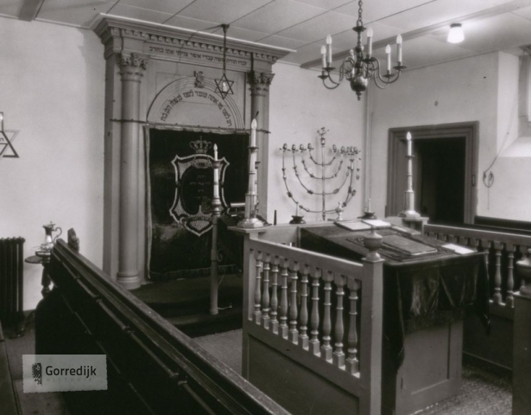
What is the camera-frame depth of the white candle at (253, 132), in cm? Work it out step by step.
Edges: (254, 118), (253, 147)
True size across the line of sight ≈ 18.8 cm
Size in pixels = √((254 - 253)² + (147 - 118)²) = 29 px
Focal length ≈ 480 px
Depth = focal length · true size / size in pixels = 480 · 18.8 / 29 = 311.2 cm
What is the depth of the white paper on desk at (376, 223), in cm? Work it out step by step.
Edges: (363, 222), (390, 222)
True size across the line of sight ≈ 19.4 cm
Size in pixels = 390 - 363 = 27 px
Depth = focal length · true size / size in pixels = 480 · 19.4 / 27 = 344.9 cm
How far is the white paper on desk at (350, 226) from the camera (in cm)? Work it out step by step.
Edges: (336, 225), (370, 225)
True size across the line of sight ≈ 25.1 cm
Size in pixels = 370 - 336 = 34 px
Depth = focal length · true size / size in pixels = 480 · 25.1 / 34 = 354.4 cm
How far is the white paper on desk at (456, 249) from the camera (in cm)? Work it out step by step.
Edges: (443, 244), (472, 253)
True size across the line of sight ≈ 19.7 cm
Size in pixels = √((472 - 443)² + (253 - 244)²) = 30 px
Depth = focal length · true size / size in pixels = 480 · 19.7 / 30 = 315.2 cm
